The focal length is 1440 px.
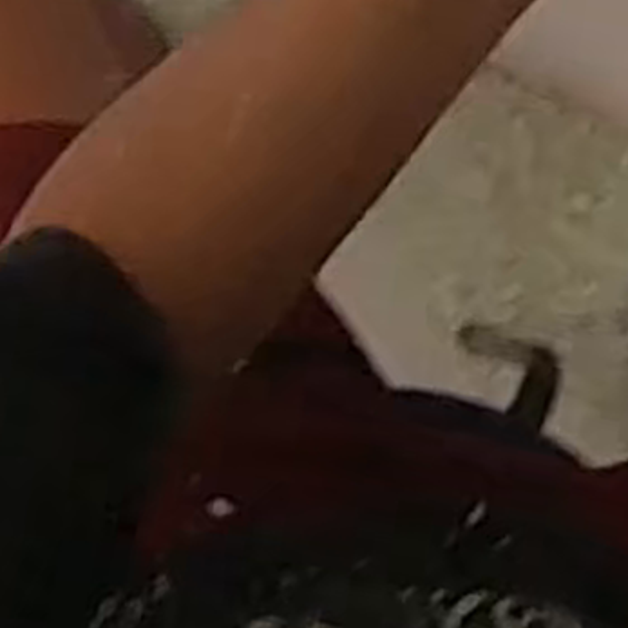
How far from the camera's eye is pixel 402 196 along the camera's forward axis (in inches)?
44.43

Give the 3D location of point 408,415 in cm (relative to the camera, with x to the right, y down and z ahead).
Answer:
(4.2, 4.5, 64.9)

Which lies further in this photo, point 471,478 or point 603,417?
point 603,417

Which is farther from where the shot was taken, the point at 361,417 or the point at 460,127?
the point at 460,127

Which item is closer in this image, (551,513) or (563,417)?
(551,513)

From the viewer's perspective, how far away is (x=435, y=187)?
1.129 meters

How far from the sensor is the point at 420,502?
0.592 m

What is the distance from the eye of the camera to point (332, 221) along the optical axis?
0.381 meters

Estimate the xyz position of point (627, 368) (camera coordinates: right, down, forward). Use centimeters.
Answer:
(24.3, 4.1, 113.4)

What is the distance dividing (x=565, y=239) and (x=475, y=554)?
0.594m

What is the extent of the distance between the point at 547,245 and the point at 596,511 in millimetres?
557

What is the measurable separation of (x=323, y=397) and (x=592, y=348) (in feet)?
1.782

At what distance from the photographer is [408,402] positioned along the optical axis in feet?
2.162

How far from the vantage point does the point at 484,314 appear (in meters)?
1.142

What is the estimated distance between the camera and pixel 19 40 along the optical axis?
0.718 metres

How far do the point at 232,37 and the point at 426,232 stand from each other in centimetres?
81.5

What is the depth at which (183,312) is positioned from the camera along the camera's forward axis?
383mm

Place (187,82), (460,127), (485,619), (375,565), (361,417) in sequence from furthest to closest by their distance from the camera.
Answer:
(460,127), (361,417), (375,565), (485,619), (187,82)

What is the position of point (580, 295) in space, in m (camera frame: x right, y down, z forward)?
(0.207, -0.015, 1.132)

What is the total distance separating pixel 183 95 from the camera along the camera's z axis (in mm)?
339

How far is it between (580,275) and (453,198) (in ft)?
0.378

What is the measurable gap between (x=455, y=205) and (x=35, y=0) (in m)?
0.489

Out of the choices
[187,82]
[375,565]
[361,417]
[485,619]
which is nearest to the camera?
[187,82]
